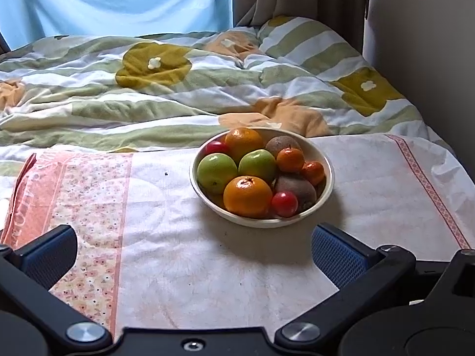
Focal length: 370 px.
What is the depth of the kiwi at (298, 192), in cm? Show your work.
Real span ≈ 5.8 cm
Edge pixels: (279, 176), (313, 205)
Span in pixels = √((313 - 279)² + (205 - 176)²) = 45 px
Depth = focal length · real span / span in pixels = 370 · 5.8 / 45 = 47.7 cm
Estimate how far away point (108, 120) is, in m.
1.022
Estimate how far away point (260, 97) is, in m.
1.038
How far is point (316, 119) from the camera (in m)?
0.936
